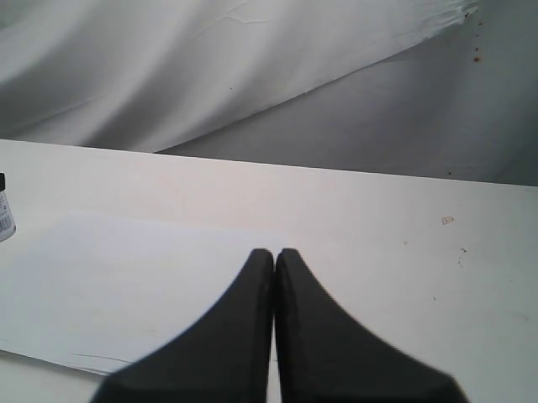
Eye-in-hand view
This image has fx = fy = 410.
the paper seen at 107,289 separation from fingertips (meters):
0.366
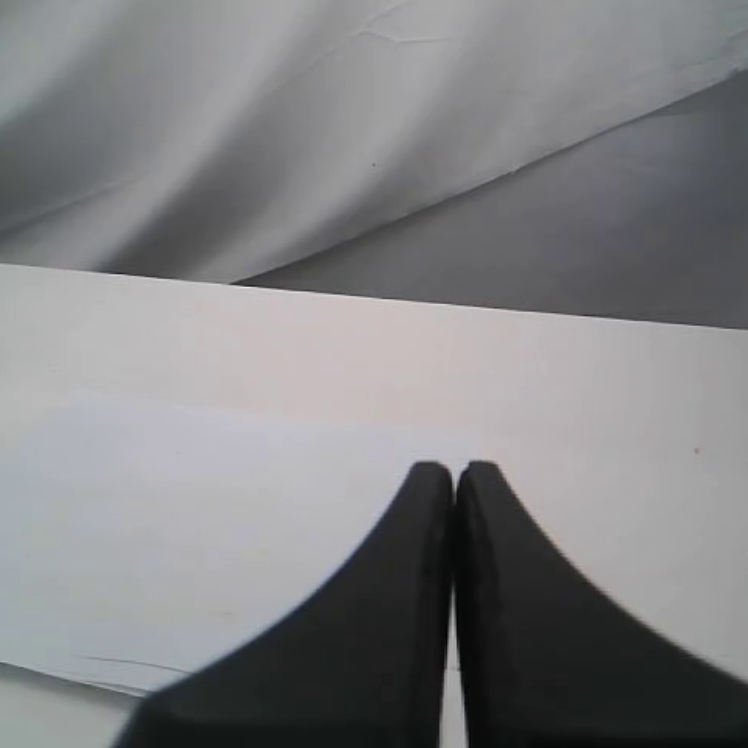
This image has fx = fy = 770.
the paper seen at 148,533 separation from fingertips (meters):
0.367
